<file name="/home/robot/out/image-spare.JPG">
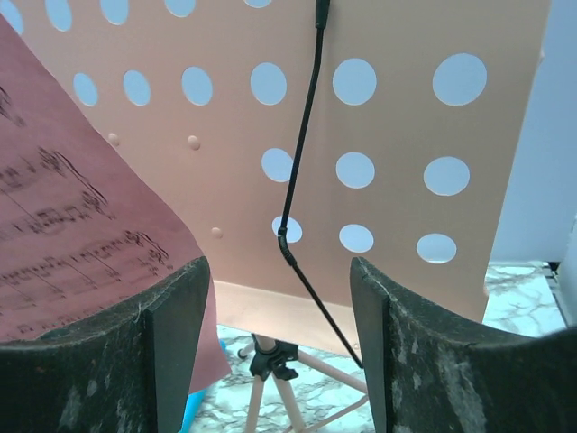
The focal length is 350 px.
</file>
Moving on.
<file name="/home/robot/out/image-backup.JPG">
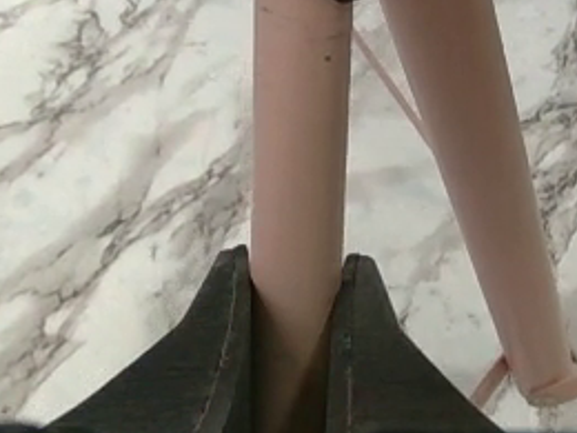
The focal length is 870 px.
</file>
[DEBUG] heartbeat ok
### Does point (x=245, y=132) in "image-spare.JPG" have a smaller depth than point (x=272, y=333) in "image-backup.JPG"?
Nope.

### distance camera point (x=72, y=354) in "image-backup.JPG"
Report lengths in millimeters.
~390mm.

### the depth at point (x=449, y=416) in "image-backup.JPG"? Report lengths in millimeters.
~81mm.

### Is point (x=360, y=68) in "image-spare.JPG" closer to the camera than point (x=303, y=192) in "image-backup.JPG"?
Nope.

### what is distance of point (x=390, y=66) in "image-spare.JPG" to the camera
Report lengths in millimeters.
~146mm.

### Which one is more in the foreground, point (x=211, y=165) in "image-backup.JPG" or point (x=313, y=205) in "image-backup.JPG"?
Point (x=313, y=205) in "image-backup.JPG".

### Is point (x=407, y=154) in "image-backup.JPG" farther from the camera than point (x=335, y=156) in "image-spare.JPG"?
Yep.

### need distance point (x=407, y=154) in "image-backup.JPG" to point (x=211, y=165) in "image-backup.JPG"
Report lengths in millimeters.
~97mm.

